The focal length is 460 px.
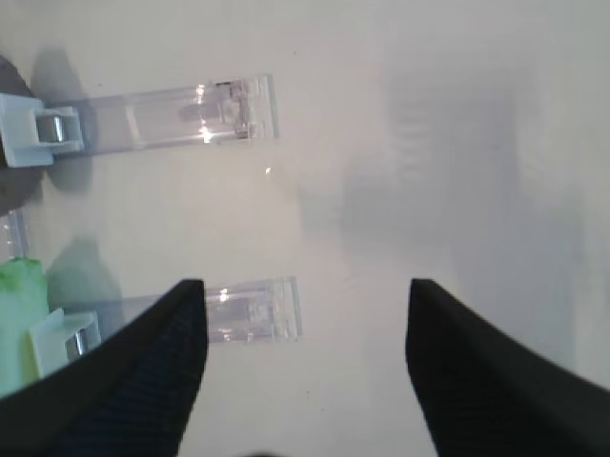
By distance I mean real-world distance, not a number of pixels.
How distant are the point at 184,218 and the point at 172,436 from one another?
0.206 metres

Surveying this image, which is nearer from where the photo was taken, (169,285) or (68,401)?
(68,401)

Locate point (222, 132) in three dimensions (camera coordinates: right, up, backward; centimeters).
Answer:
(-5.2, 5.0, -28.4)

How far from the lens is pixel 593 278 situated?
28.6cm

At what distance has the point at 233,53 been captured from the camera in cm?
27.8

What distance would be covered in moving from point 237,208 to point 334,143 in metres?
0.072

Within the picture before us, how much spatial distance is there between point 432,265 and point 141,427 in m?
0.235

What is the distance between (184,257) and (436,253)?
0.517 ft

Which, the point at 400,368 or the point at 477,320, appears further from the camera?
the point at 400,368

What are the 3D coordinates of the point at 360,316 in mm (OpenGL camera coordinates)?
(34, -65, -295)

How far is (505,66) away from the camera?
27.2cm

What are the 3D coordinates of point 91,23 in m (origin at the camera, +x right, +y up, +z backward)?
(-0.128, 0.113, -0.279)

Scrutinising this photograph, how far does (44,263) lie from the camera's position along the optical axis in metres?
0.299

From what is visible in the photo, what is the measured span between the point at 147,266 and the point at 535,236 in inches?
9.48

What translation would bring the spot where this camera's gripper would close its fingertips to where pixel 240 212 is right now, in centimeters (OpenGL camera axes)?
(-4.1, 2.6, -16.7)

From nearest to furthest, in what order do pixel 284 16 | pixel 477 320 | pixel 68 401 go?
pixel 68 401, pixel 477 320, pixel 284 16

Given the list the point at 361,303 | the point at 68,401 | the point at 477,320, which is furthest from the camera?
the point at 361,303

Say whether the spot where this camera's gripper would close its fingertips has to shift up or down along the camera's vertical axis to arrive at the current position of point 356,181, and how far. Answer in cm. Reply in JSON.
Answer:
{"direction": "up", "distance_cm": 4.5}

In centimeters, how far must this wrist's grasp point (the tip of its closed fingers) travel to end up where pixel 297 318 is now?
17.9

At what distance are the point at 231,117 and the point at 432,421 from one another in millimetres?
220

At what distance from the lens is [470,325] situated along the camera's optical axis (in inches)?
3.66

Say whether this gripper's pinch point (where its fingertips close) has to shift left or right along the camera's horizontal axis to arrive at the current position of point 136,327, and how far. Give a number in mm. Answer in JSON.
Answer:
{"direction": "left", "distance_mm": 33}

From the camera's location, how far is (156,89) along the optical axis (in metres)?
0.282

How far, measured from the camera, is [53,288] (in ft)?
0.986

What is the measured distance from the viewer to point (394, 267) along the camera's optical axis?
0.290m

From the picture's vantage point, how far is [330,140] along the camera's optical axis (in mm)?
282

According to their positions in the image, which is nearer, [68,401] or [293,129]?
[68,401]
